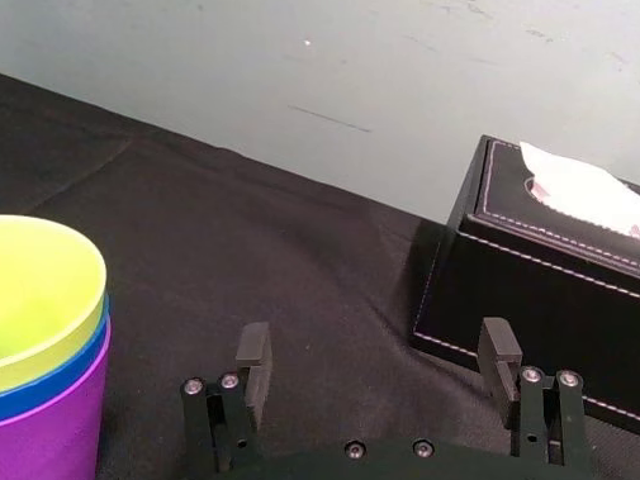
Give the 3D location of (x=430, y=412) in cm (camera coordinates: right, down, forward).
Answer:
(5.8, 9.0, 25.7)

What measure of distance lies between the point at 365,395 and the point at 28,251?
16.9 centimetres

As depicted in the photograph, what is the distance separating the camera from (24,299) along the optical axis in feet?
0.578

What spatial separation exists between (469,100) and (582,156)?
15.3 cm

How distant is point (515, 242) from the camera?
238 millimetres

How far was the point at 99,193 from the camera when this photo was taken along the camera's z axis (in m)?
0.360

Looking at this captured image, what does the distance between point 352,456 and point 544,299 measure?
16.4 cm

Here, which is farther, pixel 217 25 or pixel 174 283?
pixel 217 25

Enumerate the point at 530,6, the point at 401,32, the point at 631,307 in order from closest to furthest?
the point at 631,307
the point at 530,6
the point at 401,32

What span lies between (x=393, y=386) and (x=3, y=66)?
86.2 centimetres

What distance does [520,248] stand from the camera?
0.782 ft

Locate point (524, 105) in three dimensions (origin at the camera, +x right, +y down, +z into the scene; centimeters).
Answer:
(24.5, -16.1, 58.7)

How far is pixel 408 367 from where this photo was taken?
27.9 cm

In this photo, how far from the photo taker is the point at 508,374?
0.522 ft

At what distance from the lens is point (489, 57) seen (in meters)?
0.574

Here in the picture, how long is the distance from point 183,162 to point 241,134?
0.339 meters

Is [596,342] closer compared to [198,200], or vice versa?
[596,342]

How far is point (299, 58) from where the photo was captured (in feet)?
2.143

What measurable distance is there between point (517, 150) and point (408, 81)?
1.056 ft

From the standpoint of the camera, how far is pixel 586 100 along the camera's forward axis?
0.561 meters

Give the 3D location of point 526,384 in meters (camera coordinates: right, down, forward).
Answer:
(0.065, 0.045, 0.153)

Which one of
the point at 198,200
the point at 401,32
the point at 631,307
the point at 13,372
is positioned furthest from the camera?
the point at 401,32

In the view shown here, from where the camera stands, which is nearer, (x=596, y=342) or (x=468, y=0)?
(x=596, y=342)
